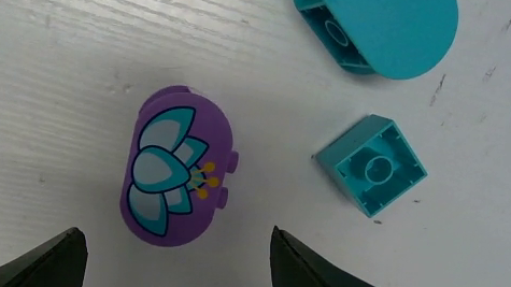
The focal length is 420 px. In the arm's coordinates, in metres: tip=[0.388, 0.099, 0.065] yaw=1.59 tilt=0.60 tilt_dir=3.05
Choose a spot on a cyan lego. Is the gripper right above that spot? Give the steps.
Cyan lego: pixel (370, 161)
Where the gripper would land: (175, 217)
Gap right in the picture ≈ 0.084 m
Gap up in the picture ≈ 0.020 m
Picture right, in the arm's axes = (cos(yaw), sin(yaw)) = (cos(1.59), sin(1.59)) = (-0.019, 1.000)
Picture up, in the arm's axes = (-sin(yaw), cos(yaw)) = (-1.000, -0.019)
Move = gap right × picture right + gap up × picture up = 0.084 × (-0.019, 1.000) + 0.020 × (-1.000, -0.019) = (-0.022, 0.084) m
Target = tip + move = (0.388, 0.099) + (-0.022, 0.084) = (0.366, 0.183) m
Distance to move = √((-0.022)² + 0.084²) = 0.087 m
Lined up (within 0.02 m)? 0.087 ≥ 0.02, so no
